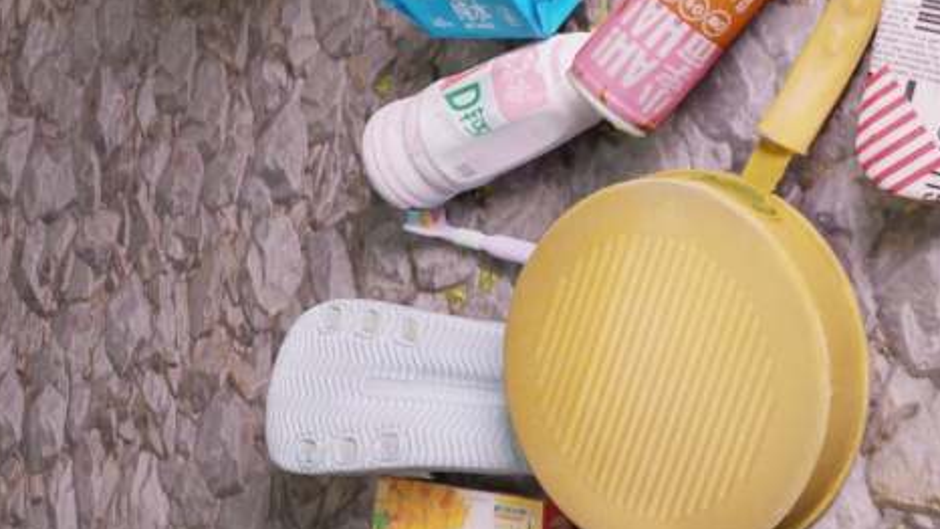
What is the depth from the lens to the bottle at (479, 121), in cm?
105.5
